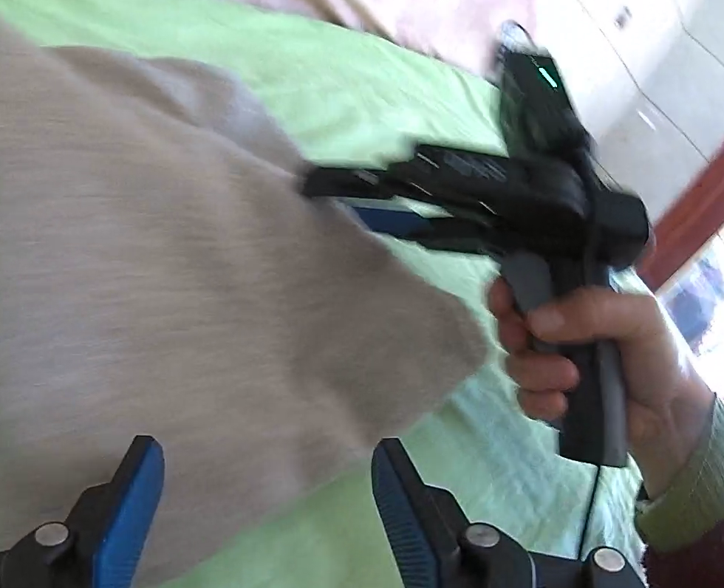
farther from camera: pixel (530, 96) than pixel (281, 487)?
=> yes
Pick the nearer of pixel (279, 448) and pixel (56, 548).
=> pixel (56, 548)
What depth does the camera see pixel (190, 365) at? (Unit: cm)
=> about 16.6 cm
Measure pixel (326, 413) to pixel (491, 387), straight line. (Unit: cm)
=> about 13.4 cm
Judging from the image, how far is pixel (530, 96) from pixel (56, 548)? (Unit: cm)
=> about 25.4 cm
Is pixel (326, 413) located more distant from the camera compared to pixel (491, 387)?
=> no
